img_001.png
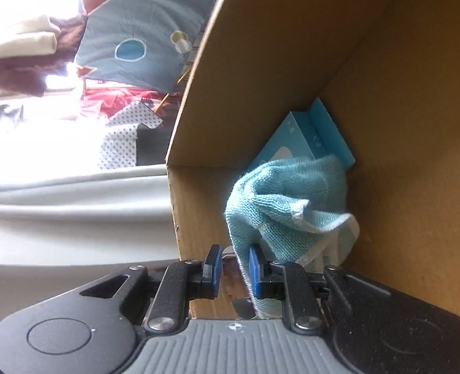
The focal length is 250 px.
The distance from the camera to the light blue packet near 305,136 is 17 cm.
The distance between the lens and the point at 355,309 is 6 cm.
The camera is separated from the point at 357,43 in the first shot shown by 13 cm.
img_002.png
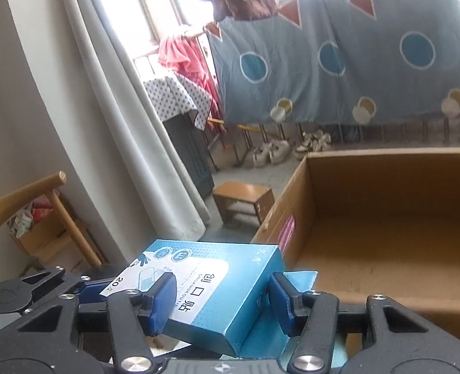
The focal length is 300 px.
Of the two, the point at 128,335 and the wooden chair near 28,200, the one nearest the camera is the point at 128,335.
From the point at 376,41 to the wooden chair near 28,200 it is 176 cm.
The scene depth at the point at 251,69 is 190 cm.
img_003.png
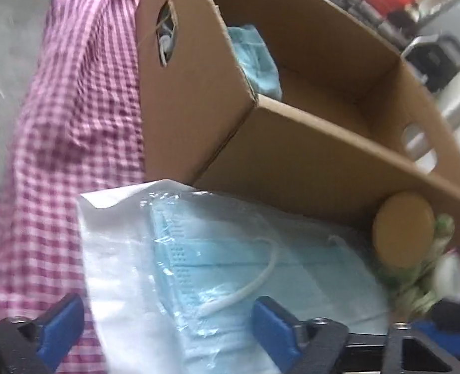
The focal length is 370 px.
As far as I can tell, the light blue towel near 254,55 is 34 cm from the camera.
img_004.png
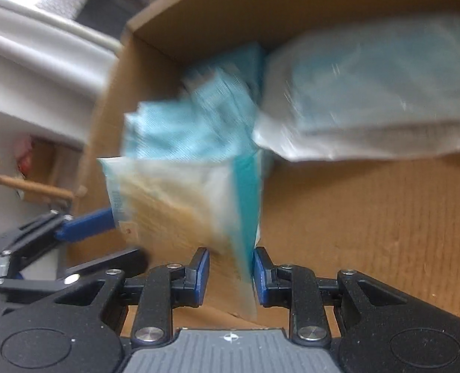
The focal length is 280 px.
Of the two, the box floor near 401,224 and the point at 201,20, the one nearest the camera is the box floor near 401,224.
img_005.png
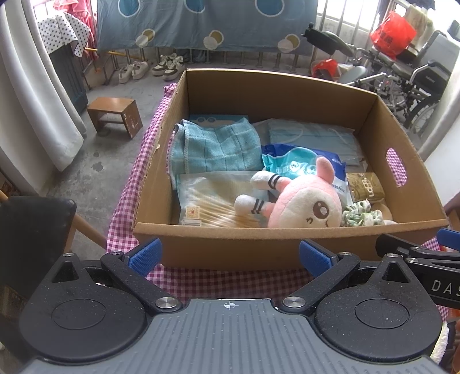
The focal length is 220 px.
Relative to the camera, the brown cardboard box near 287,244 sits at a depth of 18 cm.
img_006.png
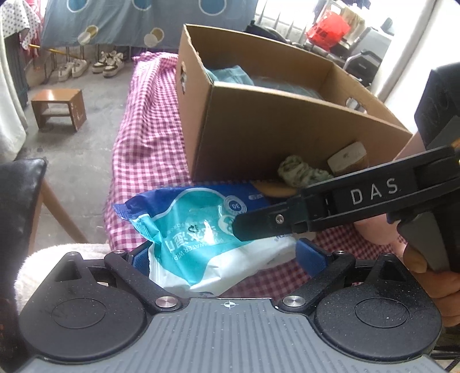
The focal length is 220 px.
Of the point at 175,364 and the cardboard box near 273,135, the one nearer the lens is the point at 175,364.
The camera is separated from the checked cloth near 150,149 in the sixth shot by 24 cm.
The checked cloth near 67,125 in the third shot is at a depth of 22 cm.
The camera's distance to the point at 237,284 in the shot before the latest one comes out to 24 cm.
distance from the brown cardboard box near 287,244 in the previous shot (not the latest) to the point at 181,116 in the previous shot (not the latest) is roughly 25 cm
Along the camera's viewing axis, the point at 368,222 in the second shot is 44 cm out.
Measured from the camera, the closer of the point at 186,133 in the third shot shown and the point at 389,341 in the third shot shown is the point at 389,341 in the third shot shown.
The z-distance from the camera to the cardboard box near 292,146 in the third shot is 18 cm.
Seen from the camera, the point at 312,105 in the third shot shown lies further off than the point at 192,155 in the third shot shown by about 25 cm.
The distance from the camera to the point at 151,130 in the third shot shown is 25 cm.
